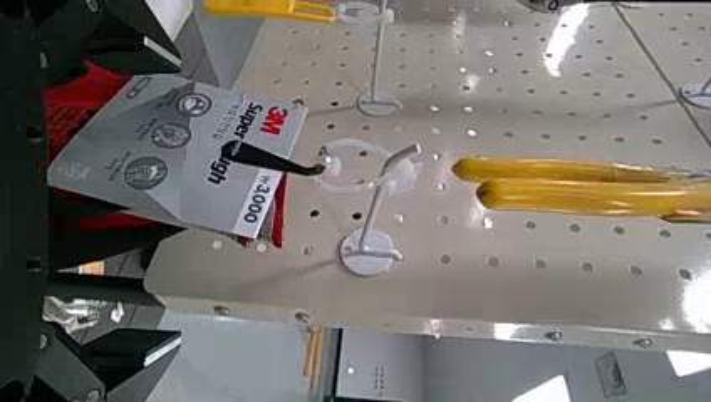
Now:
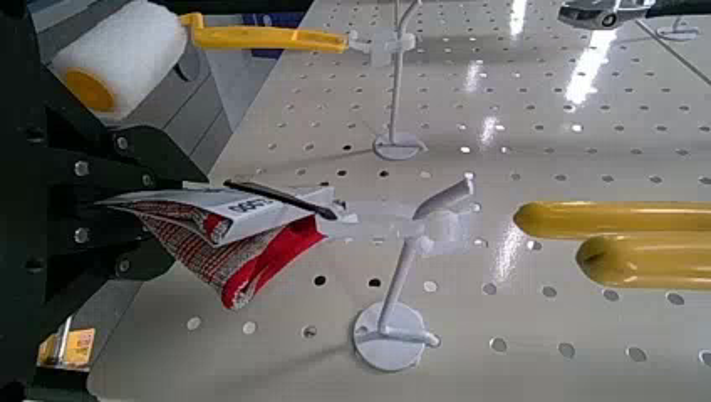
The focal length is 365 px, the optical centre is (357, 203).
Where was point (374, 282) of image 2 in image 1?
[357, 215]
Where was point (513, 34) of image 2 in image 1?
out of view
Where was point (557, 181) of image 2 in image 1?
[505, 138]
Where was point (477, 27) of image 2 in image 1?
out of view
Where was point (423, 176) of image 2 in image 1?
[397, 131]
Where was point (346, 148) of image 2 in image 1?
[333, 104]
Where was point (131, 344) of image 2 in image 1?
[172, 259]
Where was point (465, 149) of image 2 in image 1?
[434, 108]
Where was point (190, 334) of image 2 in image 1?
[215, 252]
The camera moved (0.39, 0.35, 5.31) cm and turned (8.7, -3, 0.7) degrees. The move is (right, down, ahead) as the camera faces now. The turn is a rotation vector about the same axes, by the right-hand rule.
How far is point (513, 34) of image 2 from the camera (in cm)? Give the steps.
Same point in image 1: out of view, so can't triangulate
Depth: about 40.3 cm
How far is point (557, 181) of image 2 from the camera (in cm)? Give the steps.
Same point in image 1: (505, 138)
Lens distortion: small
With the camera's turn undone = (505, 138) rotated by (-8.7, 3, -0.7) degrees = (525, 191)
Parallax in x = 525 - 557 = -32 px
Pixels from centre = 525 - 357 = 168 px
Depth = (focal length * move right - pixels from centre * move ahead) / parallax = (365 * 0.39 - 168 * 5.31) / (-32) = (142.35 - 892.08) / (-32) = -749.73 / (-32) = 23.4 cm
